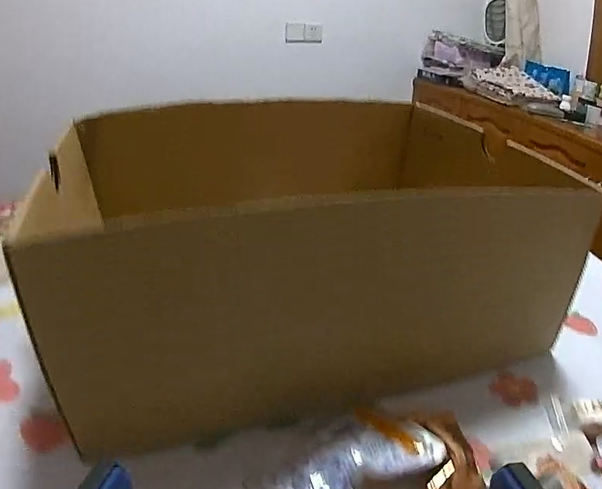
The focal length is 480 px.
the spot at pixel (417, 54) range from camera:
7.3 ft.
the spot at pixel (275, 79) depth from viewpoint:
6.8 ft.
depth to the spot at pixel (441, 29):
7.2 ft.
the spot at pixel (245, 31) distance from the spot at pixel (441, 29):
3.2 ft.
the spot at pixel (407, 207) distance to camera:
0.6 ft.
